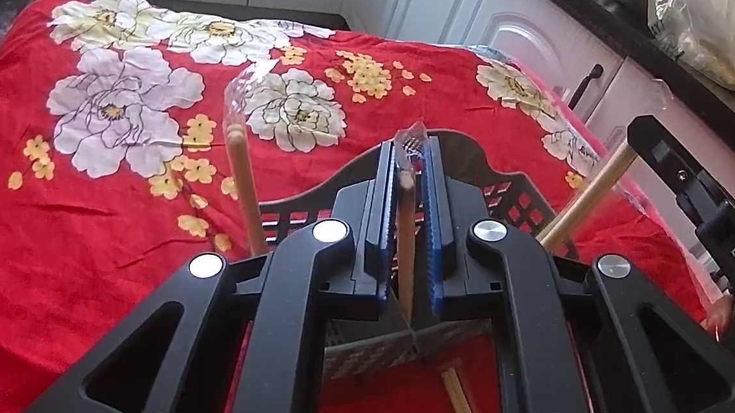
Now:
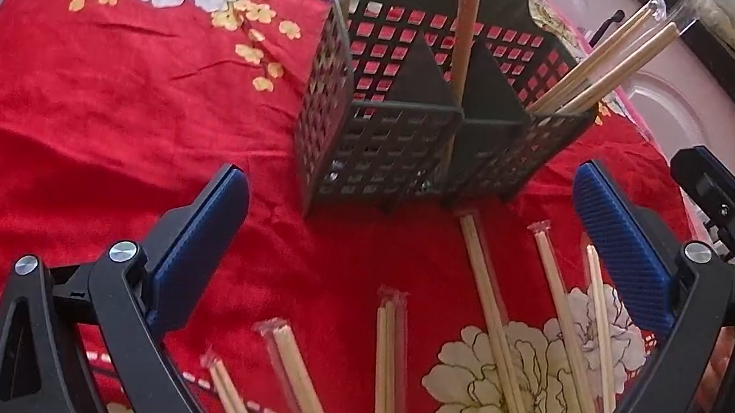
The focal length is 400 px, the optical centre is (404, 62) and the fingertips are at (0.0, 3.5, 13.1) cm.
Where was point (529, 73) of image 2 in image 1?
[500, 216]
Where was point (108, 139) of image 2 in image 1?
[70, 344]
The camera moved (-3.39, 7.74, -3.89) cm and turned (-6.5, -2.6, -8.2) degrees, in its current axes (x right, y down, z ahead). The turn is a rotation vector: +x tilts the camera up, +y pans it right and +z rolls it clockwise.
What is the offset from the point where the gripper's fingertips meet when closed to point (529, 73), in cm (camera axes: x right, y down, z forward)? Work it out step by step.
Match in image 1: (500, 216)
Lens distortion: too large to triangulate
Depth by eye: about 30.1 cm
Right of the camera: about 9.7 cm
Down from the camera: about 0.9 cm
Offset = (right, down, depth) - fingertips = (9.7, 0.9, 30.1) - (0.0, 3.5, 13.1) = (9.7, -2.6, 17.0) cm
Is that point where the fingertips would close? no
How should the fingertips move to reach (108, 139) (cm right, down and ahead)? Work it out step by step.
Match in image 1: (70, 344)
Lens distortion: too large to triangulate
Depth by eye: about 19.2 cm
Right of the camera: about -18.3 cm
Down from the camera: about 4.8 cm
Offset = (right, down, depth) - fingertips = (-18.3, 4.8, 19.2) - (0.0, 3.5, 13.1) = (-18.3, 1.3, 6.1) cm
Is that point where the fingertips would close? no
